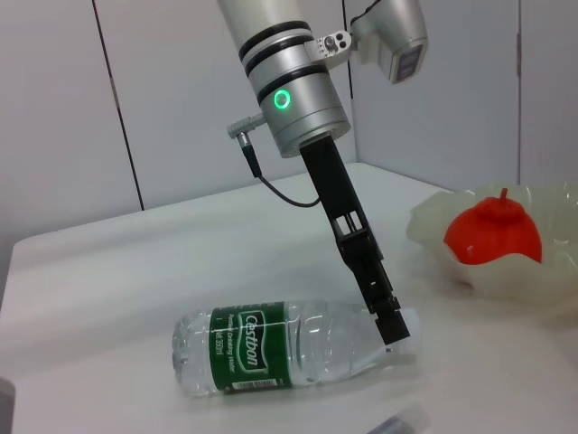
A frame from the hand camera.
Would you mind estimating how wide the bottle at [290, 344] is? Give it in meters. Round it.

0.06 meters

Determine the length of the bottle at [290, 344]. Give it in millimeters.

182 millimeters

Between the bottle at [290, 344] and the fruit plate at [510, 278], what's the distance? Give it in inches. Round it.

8 inches

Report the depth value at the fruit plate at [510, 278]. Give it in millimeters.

451 millimeters

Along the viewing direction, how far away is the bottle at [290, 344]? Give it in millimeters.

391 millimeters

